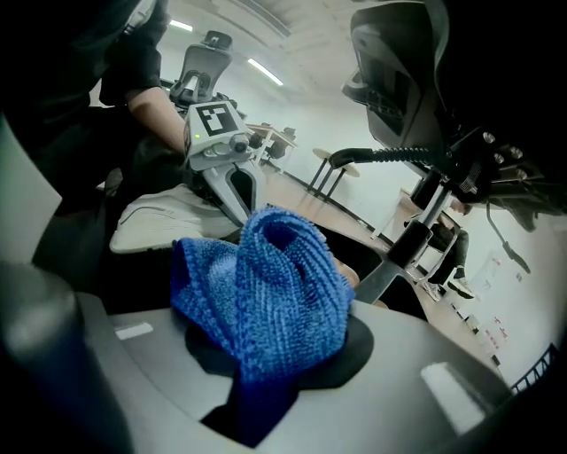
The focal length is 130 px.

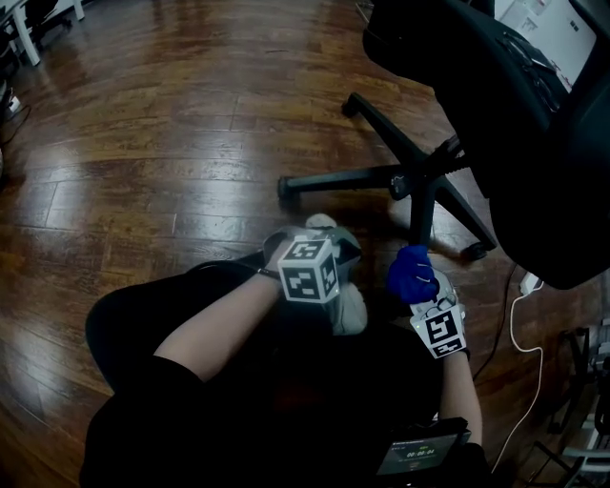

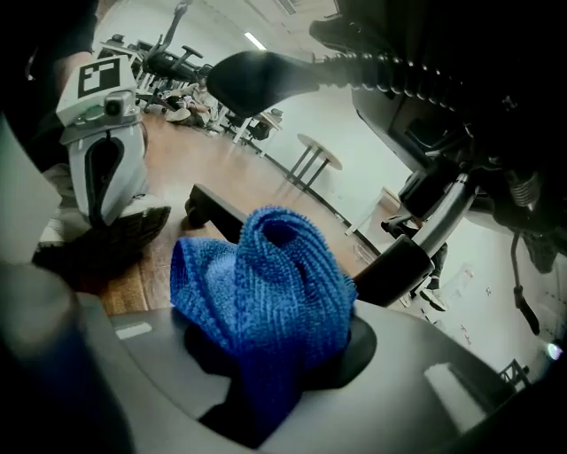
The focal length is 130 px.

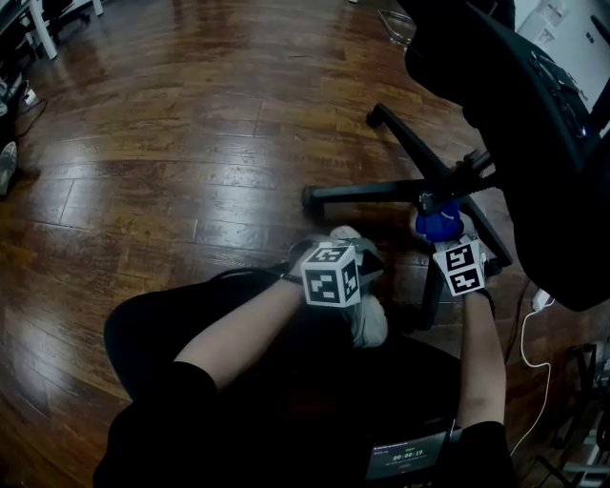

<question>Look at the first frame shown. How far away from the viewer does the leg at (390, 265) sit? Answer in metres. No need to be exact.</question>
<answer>0.2 metres.</answer>
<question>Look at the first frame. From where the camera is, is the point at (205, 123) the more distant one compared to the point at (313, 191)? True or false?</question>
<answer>False.</answer>
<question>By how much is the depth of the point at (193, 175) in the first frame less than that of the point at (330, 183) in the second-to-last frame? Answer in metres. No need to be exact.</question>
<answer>2.3 metres.</answer>
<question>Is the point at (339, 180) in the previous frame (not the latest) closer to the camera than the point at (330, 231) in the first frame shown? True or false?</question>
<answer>False.</answer>
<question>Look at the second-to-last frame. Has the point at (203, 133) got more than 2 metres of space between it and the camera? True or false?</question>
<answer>False.</answer>
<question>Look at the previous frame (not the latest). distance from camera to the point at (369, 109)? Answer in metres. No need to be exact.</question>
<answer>0.2 metres.</answer>
